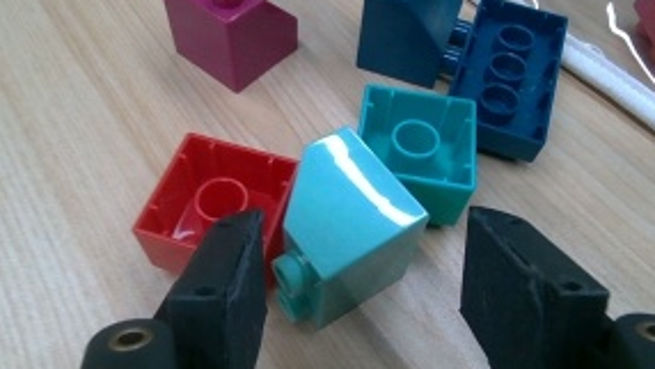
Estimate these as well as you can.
Q1. Which way would you flick the red brick at (209, 198), left or right from the camera's view, to shrink its gap to the light teal sloped brick at (344, 225)? Format: JSON
A1. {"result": "right"}

Q2. Reading the image from right to left, which do you come to first, the red brick at (209, 198) or the teal square brick at (417, 147)? Format: JSON
A2. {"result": "the teal square brick"}

Q3. Pick the item nearer the photo's left edge: the light teal sloped brick at (344, 225) or the dark blue flat brick at (509, 74)? Format: JSON
A3. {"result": "the light teal sloped brick"}

Q4. Which side should I shove the dark blue flat brick at (509, 74) from, left or right, so it slides out of the frame across the closer side edge? Format: JSON
A4. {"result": "left"}

